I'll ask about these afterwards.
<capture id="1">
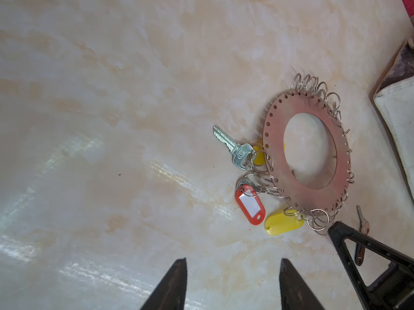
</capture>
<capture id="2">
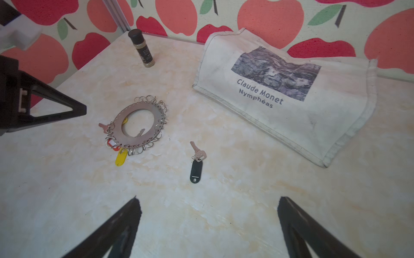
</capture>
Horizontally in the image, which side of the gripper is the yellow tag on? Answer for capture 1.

right

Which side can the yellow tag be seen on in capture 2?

left

